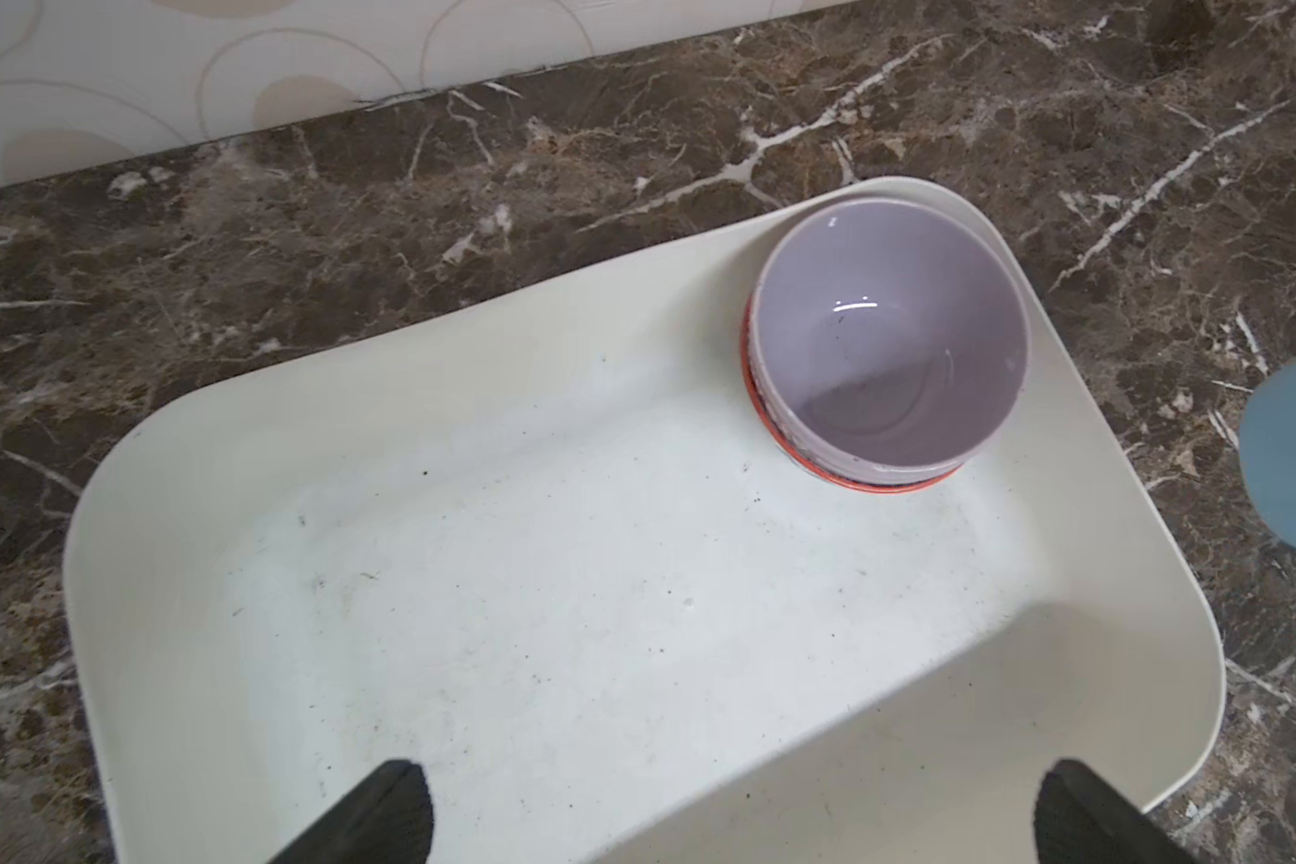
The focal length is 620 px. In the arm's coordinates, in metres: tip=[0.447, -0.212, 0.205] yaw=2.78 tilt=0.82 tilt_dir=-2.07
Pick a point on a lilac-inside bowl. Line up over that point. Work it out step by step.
Lilac-inside bowl: at (889, 343)
Going straight down, the gripper lands at: (661, 727)
Gap right in the picture ≈ 0.101 m
Gap up in the picture ≈ 0.159 m
Picture right, in the arm's axes = (cos(yaw), sin(yaw)) = (cos(2.78), sin(2.78)) = (-0.935, 0.354)
Picture up, in the arm's axes = (-sin(yaw), cos(yaw)) = (-0.354, -0.935)
Move = gap right * picture right + gap up * picture up = 0.101 * (-0.935, 0.354) + 0.159 * (-0.354, -0.935) = (-0.151, -0.113) m
New position = tip + move = (0.447, -0.212) + (-0.151, -0.113) = (0.296, -0.325) m
Length of the move = sqrt((-0.151)^2 + (-0.113)^2) = 0.189 m
Lined up before the move (within 0.02 m)? 0.189 >= 0.02, so no
